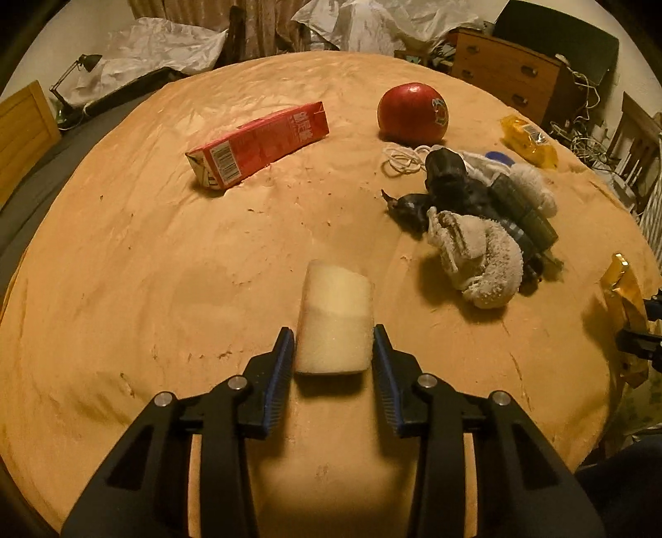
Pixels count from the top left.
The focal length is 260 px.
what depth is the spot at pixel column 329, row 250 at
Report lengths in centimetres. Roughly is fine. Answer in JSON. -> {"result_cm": 15}
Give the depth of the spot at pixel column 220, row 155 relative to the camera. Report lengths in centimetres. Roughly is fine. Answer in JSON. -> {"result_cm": 17}
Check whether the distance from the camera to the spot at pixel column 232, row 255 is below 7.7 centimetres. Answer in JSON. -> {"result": false}
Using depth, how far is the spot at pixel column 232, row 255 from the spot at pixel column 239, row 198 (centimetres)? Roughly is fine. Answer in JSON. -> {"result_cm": 6}
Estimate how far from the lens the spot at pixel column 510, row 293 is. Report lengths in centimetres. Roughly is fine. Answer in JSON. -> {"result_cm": 12}
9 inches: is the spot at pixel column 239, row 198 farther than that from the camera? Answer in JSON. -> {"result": false}
